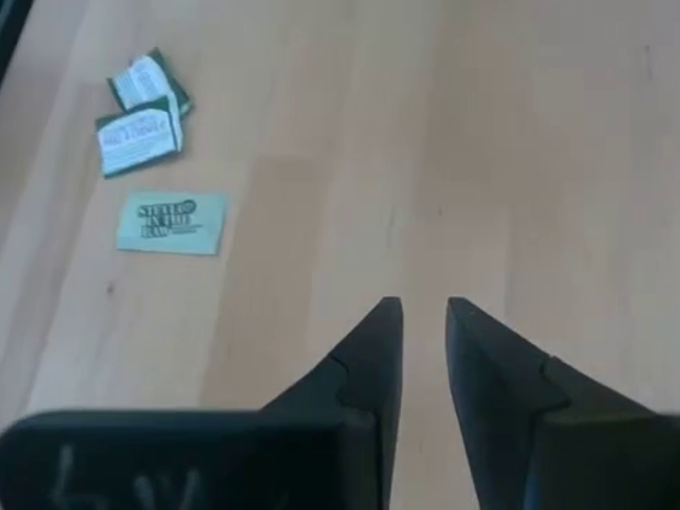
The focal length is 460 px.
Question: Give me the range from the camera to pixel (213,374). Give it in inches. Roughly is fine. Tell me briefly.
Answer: In camera coordinates, pixel (213,374) has a depth of 9 inches.

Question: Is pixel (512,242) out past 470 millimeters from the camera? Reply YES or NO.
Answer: NO.

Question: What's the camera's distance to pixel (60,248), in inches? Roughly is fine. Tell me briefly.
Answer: Pixel (60,248) sits 11 inches from the camera.

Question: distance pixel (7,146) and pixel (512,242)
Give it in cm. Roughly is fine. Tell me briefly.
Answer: The distance from pixel (7,146) to pixel (512,242) is 31 centimeters.

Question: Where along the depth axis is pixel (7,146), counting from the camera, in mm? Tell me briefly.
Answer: Relative to the camera, pixel (7,146) sits at a depth of 301 millimeters.

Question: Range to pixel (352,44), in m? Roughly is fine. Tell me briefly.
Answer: In this image, the depth of pixel (352,44) is roughly 0.27 meters.

